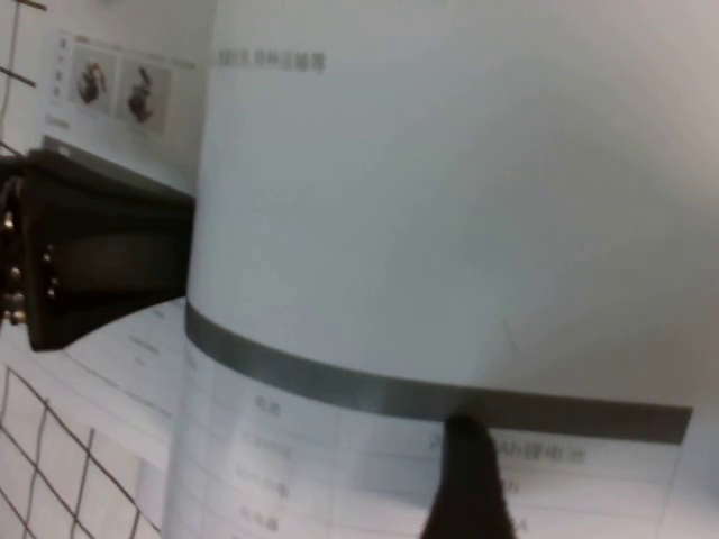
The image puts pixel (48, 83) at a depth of 14.3 in.
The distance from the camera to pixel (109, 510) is 13.0 in.
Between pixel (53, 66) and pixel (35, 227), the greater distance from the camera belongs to pixel (53, 66).
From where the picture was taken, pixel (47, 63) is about 14.4 in away.
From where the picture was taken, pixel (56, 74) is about 14.0 in away.
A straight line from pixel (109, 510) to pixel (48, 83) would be 8.8 in long.
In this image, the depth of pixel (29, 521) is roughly 15.2 in.
